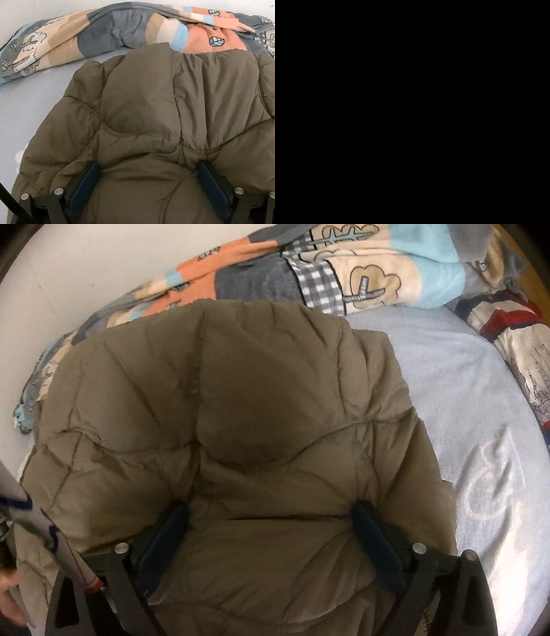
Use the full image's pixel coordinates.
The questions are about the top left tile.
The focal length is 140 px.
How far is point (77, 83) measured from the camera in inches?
5.35

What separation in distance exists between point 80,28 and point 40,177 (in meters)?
0.341

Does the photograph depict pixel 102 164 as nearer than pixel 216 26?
Yes

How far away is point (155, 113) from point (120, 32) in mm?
291

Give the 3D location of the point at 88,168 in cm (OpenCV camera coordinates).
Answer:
(-3.7, 4.1, 9.0)

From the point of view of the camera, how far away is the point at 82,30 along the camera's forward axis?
286 millimetres

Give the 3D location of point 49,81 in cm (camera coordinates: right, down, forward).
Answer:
(-23.8, -8.8, 30.3)

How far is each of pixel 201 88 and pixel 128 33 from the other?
0.273m

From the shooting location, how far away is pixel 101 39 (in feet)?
1.002

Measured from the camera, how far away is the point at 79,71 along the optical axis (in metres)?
0.142

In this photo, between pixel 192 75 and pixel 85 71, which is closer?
pixel 192 75

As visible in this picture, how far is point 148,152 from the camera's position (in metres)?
0.096

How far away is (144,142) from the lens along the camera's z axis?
95 mm

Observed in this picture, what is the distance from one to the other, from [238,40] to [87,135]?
394 millimetres

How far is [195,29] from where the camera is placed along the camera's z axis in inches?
10.45

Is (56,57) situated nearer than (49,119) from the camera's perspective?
No

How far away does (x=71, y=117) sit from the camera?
4.57 inches

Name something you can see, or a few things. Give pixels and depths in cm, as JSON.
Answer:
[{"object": "patchwork fleece blanket", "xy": [113, 28], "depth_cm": 29.0}, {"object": "olive-brown quilted puffer jacket", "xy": [171, 114], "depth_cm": 9.8}]
